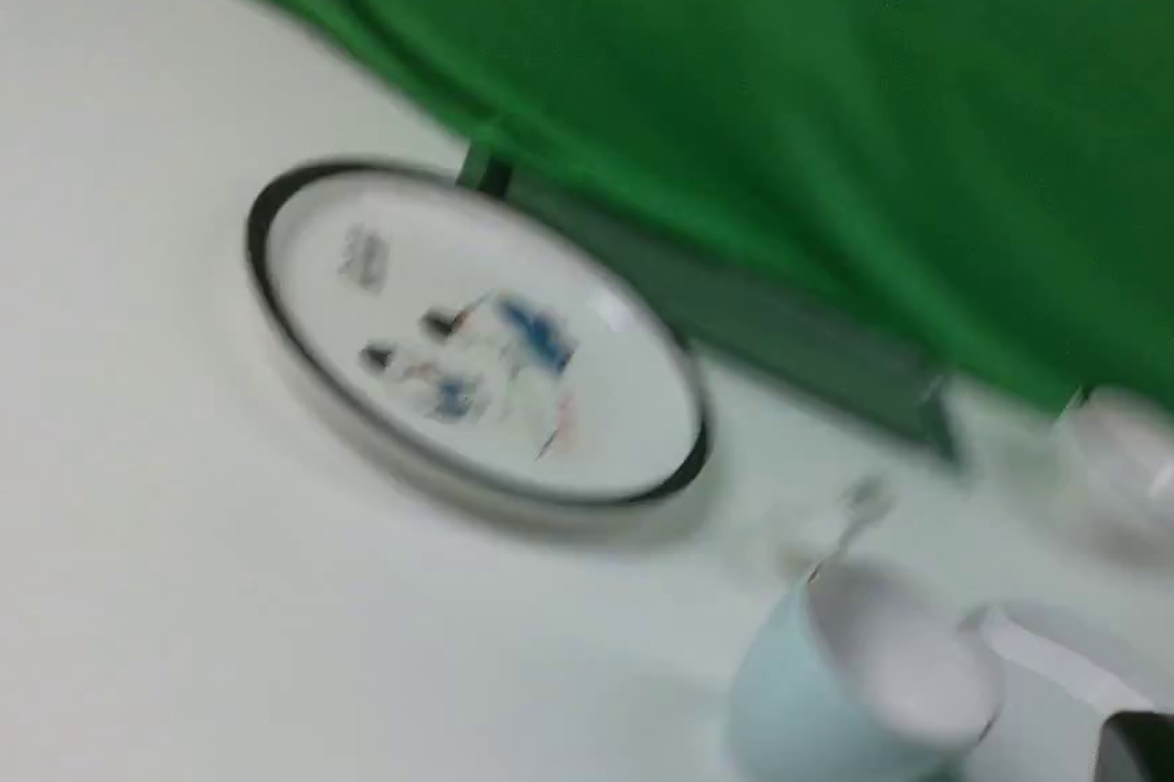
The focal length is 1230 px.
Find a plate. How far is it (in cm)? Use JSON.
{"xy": [501, 373], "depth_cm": 47.1}
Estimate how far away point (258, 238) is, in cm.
42.5
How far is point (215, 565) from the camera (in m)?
0.352
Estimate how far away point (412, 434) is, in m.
0.403
